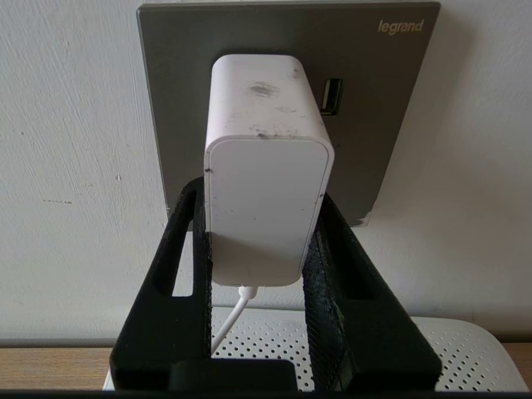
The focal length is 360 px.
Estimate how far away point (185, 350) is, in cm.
7.0
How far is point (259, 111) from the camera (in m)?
0.09
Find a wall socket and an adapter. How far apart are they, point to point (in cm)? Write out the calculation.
Wall socket: at (382, 138), depth ~ 13.8 cm
Adapter: at (262, 167), depth ~ 8.7 cm
Gap across the image ~ 5.6 cm
Depth gap = 13.8 - 8.7 = 5.1 cm
Total distance = sqrt(gap across the image**2 + depth gap**2) = sqrt(5.6**2 + 5.1**2) = 7.6 cm
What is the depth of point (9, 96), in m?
0.14
